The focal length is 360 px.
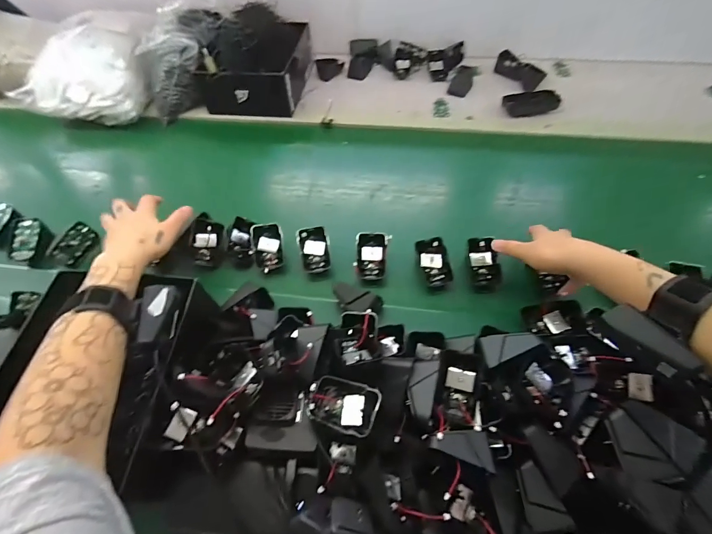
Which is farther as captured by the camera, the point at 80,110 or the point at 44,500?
the point at 80,110

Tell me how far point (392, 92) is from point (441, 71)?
0.14 metres

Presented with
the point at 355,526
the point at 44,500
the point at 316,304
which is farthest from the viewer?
the point at 316,304

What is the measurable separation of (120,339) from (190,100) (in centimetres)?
61.0

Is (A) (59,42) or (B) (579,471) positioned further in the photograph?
(A) (59,42)

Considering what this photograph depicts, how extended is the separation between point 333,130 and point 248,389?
559 millimetres

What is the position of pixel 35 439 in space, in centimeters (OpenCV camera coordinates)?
(-21.3, 11.5, 24.0)

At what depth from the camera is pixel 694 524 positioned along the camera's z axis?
298mm

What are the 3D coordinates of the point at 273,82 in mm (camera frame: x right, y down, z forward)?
(-161, -364, 709)

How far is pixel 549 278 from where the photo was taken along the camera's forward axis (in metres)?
0.49

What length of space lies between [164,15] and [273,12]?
0.718ft

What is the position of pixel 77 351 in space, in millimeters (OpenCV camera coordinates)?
(-229, 69, 296)

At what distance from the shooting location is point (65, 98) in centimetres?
73.1

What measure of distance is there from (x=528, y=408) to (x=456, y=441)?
83mm

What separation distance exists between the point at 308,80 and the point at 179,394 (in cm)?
73.4

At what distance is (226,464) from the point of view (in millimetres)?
373

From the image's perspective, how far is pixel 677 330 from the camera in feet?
0.93

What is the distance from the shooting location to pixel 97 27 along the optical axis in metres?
0.78

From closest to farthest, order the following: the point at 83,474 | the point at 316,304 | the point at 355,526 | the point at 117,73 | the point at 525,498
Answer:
the point at 83,474
the point at 355,526
the point at 525,498
the point at 316,304
the point at 117,73

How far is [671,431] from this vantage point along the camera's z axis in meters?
0.32

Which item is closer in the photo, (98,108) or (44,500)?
(44,500)

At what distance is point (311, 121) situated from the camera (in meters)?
0.74

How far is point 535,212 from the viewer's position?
1002 millimetres
